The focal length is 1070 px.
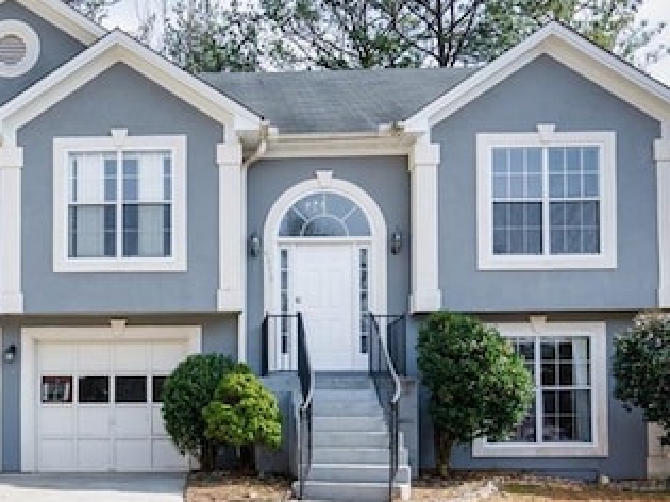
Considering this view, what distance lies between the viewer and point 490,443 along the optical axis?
53.0 feet

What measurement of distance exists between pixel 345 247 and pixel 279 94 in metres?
3.37

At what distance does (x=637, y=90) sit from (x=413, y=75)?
4400 millimetres

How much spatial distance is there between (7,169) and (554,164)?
8.04 metres

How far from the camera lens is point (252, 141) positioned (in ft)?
51.6

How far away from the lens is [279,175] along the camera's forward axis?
54.2ft

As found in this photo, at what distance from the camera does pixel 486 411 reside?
14694 mm

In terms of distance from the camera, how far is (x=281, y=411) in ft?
48.7

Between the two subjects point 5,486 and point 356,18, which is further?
point 356,18

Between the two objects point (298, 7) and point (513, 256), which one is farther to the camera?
point (298, 7)

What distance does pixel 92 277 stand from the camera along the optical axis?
49.9 ft

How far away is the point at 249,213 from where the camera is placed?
53.8 ft

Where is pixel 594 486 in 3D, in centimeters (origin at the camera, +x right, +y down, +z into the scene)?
(343, 312, 1497)

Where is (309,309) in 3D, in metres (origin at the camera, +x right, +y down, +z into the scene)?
(-0.40, 0.88, 16.43)

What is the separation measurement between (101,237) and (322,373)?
386cm

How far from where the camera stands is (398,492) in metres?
12.8

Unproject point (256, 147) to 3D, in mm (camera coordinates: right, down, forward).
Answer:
(-1184, -1552, 16035)

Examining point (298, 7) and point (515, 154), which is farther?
point (298, 7)

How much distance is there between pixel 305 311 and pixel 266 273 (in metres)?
0.82

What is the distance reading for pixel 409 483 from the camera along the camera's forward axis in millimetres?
13235

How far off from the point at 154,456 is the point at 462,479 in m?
4.60
